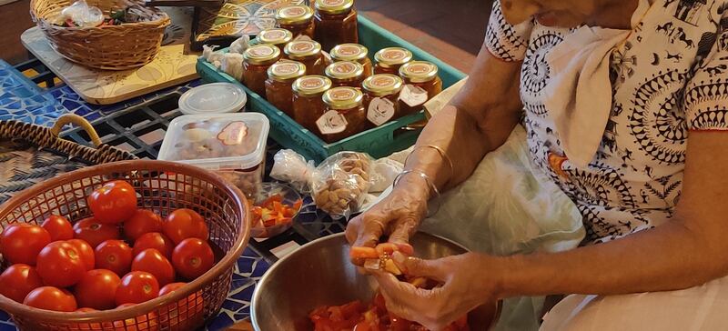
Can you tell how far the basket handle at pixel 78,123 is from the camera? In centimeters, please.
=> 197.1 cm
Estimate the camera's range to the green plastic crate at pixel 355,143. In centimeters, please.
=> 201.2 cm
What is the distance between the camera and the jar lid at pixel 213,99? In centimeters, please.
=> 214.5 cm
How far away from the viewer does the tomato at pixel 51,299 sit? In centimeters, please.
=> 160.7 cm
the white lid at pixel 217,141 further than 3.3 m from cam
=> nope
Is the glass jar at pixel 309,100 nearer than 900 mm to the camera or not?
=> nope
